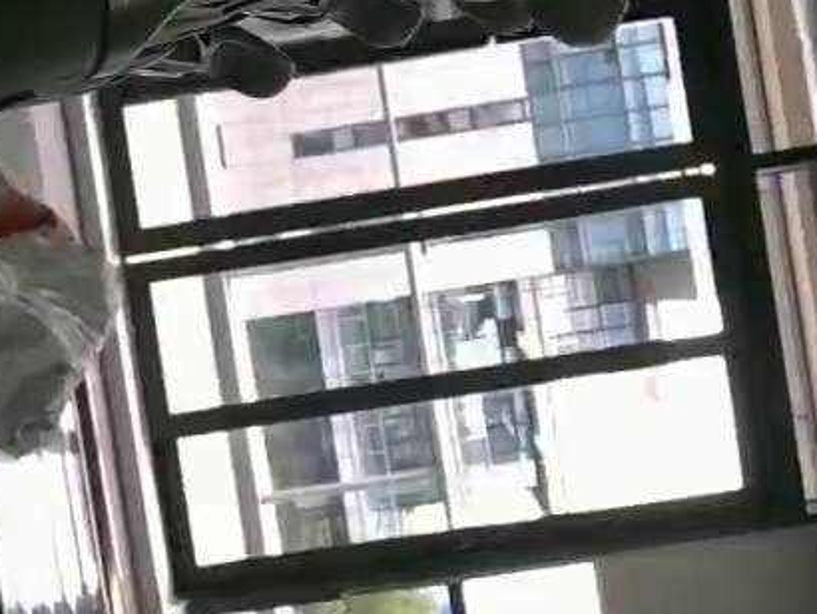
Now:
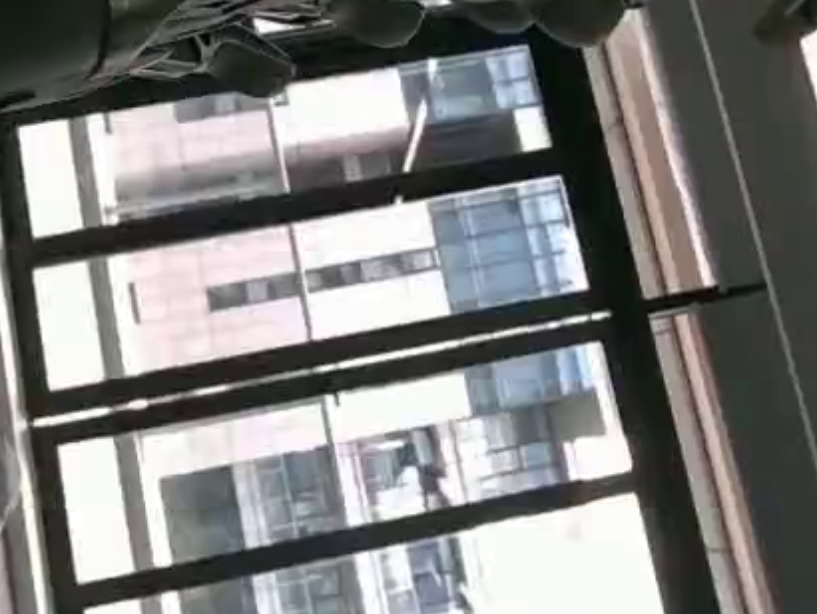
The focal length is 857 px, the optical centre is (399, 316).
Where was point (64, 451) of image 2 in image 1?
[156, 289]
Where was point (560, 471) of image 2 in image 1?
[642, 331]
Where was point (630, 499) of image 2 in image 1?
[716, 362]
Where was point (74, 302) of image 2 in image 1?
[163, 143]
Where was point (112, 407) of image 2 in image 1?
[201, 247]
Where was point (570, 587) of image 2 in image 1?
[648, 444]
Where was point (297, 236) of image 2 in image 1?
[386, 81]
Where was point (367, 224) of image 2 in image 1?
[458, 70]
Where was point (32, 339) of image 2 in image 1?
[124, 178]
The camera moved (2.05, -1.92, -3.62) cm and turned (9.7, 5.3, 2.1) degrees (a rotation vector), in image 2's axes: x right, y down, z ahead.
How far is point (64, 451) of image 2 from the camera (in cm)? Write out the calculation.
In image 1: (156, 289)
Lens distortion: small
With the camera's turn undone = (156, 289) rotated by (-9.7, -5.3, -2.1) degrees = (67, 447)
Disparity in y = 447 - 451 = -4 px, too small to triangulate
Estimated depth: about 273.8 cm
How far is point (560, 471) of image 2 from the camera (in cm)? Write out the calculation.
In image 1: (642, 331)
Lens distortion: small
With the camera's turn undone = (642, 331) rotated by (-9.7, -5.3, -2.1) degrees = (564, 469)
Disparity in x = 564 - 560 = 4 px, too small to triangulate
Estimated depth: about 272.3 cm
